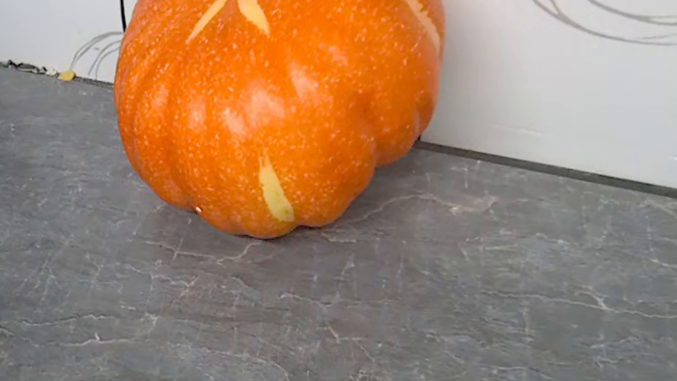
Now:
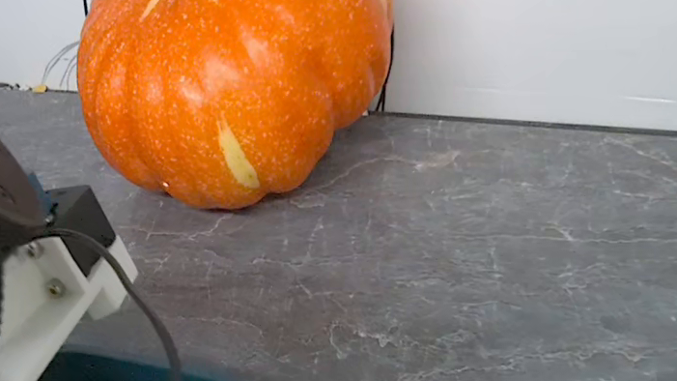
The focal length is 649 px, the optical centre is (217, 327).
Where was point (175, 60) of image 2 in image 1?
[221, 91]
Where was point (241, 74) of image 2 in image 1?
[288, 113]
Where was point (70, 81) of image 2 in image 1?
[100, 74]
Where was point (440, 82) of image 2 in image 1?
[482, 119]
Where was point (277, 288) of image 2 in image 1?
[305, 328]
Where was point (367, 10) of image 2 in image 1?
[421, 56]
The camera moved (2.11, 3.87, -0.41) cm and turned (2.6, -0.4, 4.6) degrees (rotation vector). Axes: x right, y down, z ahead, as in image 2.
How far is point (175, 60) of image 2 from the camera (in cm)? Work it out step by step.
Same point in image 1: (221, 91)
Lens distortion: small, but non-square pixels can throw off triangulation
Depth ≈ 39.8 cm
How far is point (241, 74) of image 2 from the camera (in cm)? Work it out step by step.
Same point in image 1: (288, 113)
Lens distortion: small, but non-square pixels can throw off triangulation
Depth ≈ 39.0 cm
